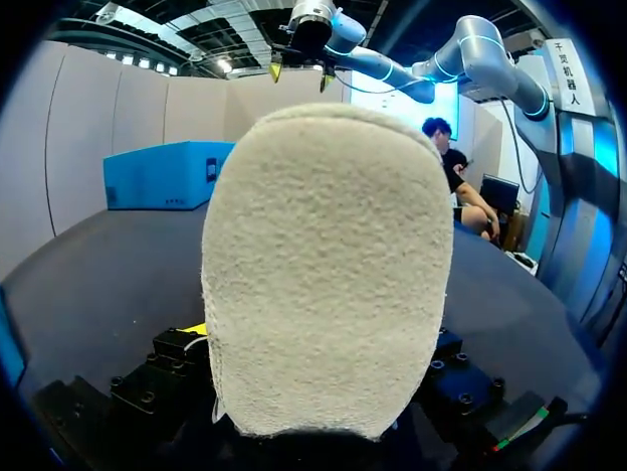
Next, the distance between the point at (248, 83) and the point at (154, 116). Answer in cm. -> 121.1 cm
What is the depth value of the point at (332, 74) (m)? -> 0.328 m
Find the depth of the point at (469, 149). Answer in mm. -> 1820 mm
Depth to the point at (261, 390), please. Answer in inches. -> 1.7 in
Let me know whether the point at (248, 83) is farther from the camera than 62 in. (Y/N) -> Y
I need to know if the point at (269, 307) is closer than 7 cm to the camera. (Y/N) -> Y
